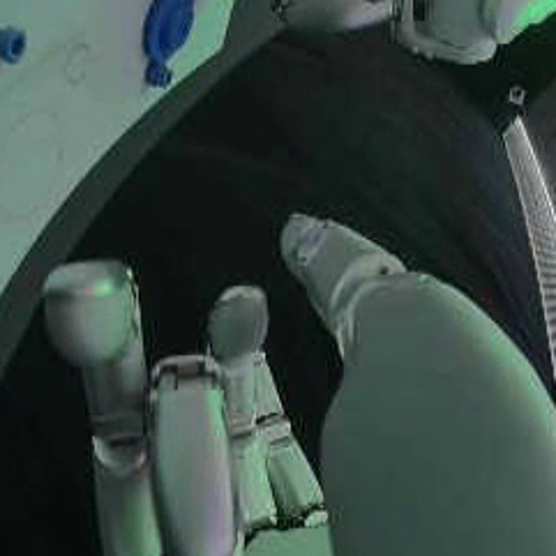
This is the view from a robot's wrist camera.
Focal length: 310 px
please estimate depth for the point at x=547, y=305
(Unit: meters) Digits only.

1.263

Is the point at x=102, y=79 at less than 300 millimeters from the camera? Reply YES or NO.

YES

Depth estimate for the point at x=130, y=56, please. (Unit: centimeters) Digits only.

22.8

